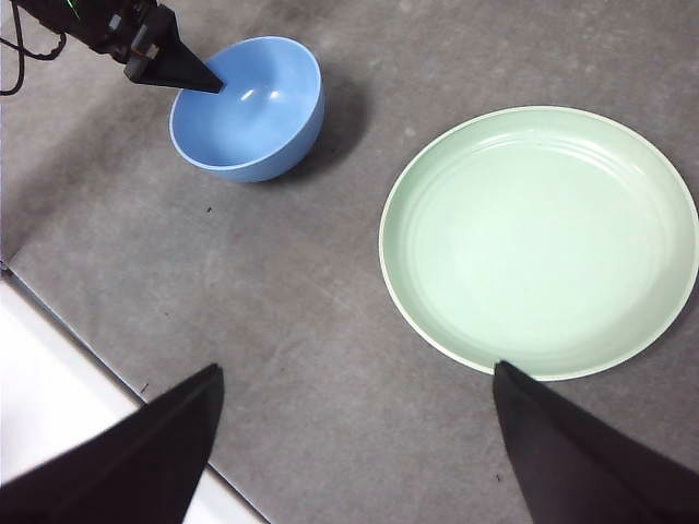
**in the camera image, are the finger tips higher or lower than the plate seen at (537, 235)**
lower

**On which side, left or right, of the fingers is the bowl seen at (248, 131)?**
left

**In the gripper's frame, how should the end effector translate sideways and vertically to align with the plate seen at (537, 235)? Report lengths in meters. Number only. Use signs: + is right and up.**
0.12, -0.04

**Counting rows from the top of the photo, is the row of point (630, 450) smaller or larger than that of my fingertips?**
larger

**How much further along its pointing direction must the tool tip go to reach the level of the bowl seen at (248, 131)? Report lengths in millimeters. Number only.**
358

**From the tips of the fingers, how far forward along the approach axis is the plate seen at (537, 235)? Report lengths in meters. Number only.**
0.22

